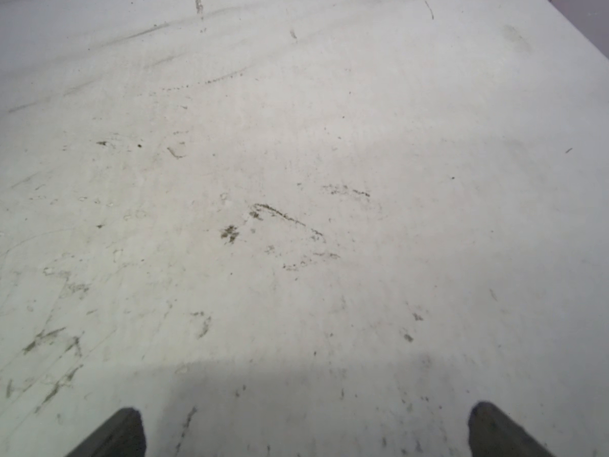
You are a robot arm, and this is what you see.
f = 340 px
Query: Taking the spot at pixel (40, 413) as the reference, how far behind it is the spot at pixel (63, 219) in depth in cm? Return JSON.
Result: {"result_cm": 4.1}
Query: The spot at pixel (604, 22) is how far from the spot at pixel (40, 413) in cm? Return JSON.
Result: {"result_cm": 44.3}
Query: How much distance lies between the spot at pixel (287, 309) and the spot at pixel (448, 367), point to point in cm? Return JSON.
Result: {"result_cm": 6.4}
